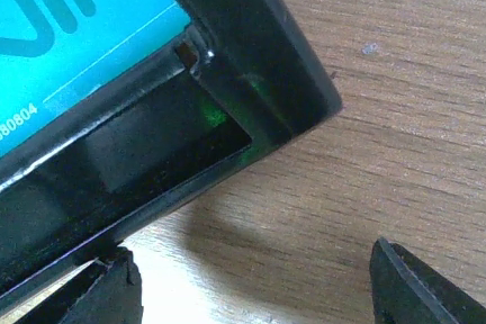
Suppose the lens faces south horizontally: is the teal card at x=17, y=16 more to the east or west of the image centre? East
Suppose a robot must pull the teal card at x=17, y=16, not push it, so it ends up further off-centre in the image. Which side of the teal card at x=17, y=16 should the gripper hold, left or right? Left
